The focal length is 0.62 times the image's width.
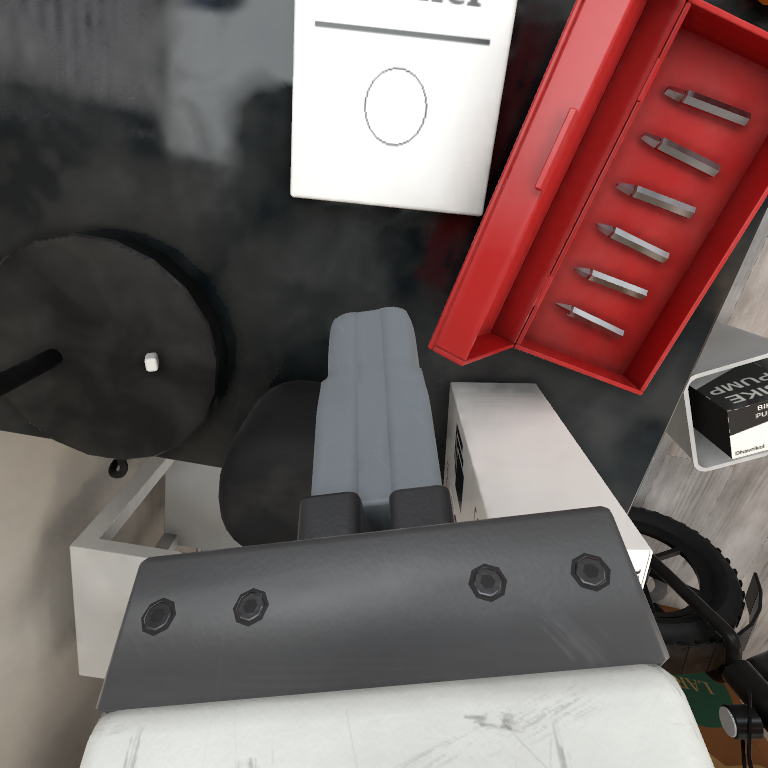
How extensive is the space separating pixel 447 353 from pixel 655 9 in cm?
19.8

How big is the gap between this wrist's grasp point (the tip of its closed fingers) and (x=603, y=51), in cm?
14.5

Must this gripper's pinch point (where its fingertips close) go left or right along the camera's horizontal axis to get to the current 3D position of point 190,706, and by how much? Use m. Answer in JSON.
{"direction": "left", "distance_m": 0.021}

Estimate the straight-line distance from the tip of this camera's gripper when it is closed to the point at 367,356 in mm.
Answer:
19

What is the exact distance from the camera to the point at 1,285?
0.996ft

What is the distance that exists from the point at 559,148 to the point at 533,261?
0.10 metres

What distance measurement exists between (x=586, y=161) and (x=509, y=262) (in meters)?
0.10

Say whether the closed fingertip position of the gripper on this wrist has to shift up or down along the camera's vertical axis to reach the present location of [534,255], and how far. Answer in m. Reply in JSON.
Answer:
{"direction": "up", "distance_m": 0.061}

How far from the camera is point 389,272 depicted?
1.040ft

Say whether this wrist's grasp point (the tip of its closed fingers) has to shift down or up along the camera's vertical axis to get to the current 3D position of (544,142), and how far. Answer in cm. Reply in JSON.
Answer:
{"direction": "up", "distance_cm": 8.2}

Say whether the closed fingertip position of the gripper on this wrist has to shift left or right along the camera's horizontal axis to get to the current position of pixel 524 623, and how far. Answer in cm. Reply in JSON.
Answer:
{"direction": "right", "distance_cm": 2.0}

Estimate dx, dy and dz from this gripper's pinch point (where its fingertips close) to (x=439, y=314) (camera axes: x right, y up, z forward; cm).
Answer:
(4.0, 3.3, 19.7)

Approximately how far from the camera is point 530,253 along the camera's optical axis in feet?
0.94

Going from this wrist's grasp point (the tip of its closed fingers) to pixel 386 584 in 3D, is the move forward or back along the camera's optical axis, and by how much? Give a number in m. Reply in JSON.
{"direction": "back", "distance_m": 0.065}

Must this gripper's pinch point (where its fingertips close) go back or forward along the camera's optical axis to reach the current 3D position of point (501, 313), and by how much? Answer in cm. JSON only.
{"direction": "forward", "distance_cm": 17.1}

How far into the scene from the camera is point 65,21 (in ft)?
0.88

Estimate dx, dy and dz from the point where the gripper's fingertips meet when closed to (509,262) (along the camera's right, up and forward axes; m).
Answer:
(0.056, 0.038, 0.079)

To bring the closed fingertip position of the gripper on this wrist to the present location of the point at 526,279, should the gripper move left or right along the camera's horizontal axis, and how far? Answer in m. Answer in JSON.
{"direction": "right", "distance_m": 0.087}

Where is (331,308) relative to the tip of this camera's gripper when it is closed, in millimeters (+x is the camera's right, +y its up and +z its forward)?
(-32, 37, 197)

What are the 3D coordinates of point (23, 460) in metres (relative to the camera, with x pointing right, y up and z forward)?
(-0.387, -0.082, 0.527)
